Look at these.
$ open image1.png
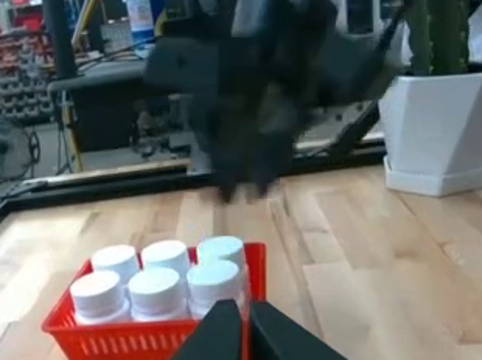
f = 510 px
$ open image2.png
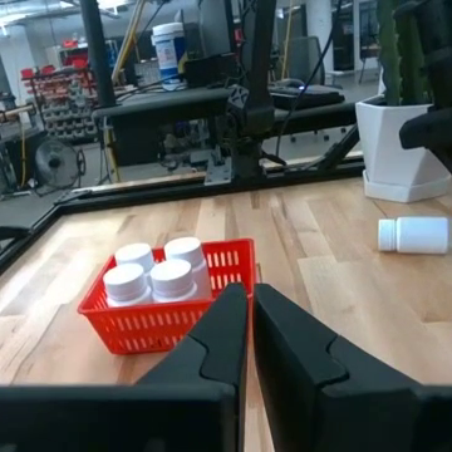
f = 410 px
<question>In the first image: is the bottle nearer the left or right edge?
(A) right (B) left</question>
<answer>(B)</answer>
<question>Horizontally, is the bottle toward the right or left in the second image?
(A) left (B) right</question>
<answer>(B)</answer>
